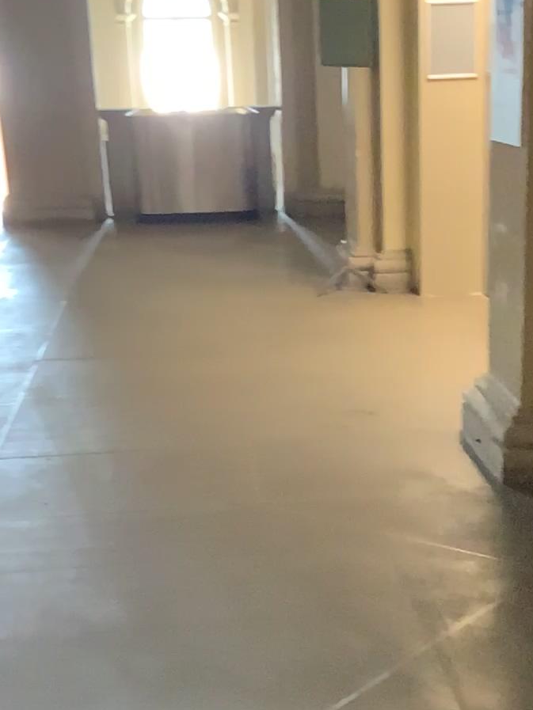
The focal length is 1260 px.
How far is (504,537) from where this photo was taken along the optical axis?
13.1 feet

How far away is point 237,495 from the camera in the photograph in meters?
4.48

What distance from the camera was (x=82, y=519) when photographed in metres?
4.32

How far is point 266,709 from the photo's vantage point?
299cm

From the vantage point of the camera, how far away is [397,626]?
340 cm

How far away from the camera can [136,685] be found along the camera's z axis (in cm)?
315

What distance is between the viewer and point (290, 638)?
337 centimetres
